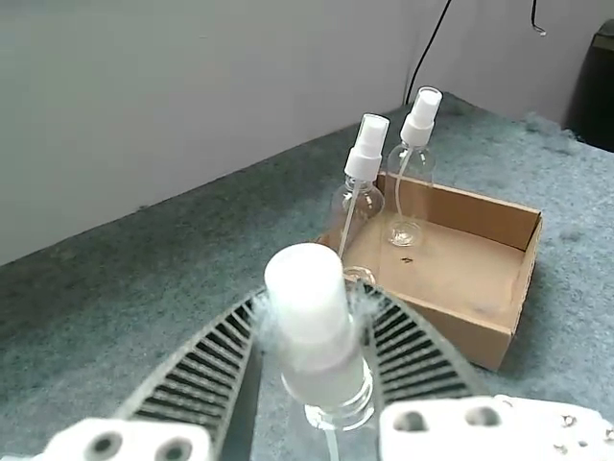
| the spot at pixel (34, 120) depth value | 0.371 metres |
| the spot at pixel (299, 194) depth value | 0.488 metres |
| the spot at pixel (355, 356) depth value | 0.116 metres |
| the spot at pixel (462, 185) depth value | 0.497 metres |
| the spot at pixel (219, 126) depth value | 0.485 metres |
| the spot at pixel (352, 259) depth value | 0.396 metres |
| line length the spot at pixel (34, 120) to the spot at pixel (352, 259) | 0.301 metres |
